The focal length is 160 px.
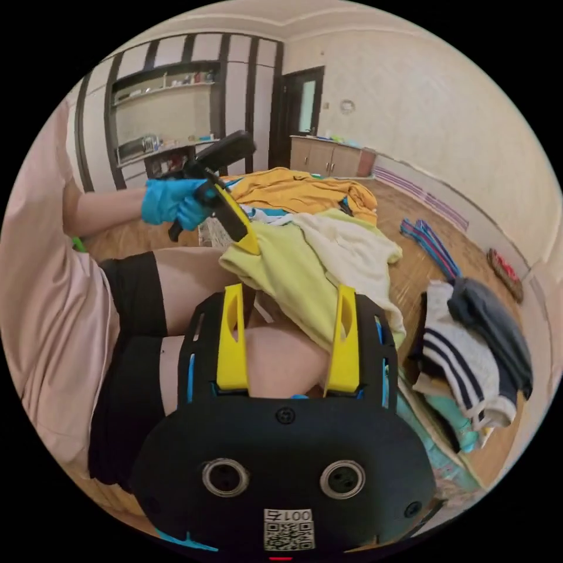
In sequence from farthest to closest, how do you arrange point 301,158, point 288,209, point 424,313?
point 301,158, point 288,209, point 424,313

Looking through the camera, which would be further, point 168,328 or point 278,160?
point 278,160

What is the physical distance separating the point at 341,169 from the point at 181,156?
9.133ft

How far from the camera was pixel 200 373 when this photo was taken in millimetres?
60

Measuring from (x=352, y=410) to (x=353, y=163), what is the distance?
230.4cm

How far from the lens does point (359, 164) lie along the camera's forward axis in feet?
5.041

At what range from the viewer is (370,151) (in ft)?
4.828

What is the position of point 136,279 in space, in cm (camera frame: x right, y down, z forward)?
(-29.0, -1.4, 24.8)

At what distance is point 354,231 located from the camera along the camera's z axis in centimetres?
47.1

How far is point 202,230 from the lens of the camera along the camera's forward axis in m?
0.924

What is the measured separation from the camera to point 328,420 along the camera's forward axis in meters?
0.042

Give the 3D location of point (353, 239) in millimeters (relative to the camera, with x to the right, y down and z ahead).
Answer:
(209, -140, 454)

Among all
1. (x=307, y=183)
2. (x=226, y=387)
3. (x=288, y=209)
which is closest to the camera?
(x=226, y=387)

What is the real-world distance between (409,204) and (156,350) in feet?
6.451

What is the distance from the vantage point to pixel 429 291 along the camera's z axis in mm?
345

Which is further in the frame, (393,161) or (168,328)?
(393,161)

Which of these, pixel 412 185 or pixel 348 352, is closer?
pixel 348 352

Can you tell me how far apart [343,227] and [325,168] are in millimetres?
2032

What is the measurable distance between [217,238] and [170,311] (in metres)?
0.546

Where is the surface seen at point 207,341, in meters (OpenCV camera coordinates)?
(-0.038, 0.027, 0.074)

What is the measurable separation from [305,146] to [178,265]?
101.97 inches

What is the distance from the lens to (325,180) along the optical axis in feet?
2.363

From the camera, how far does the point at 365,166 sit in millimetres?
1614
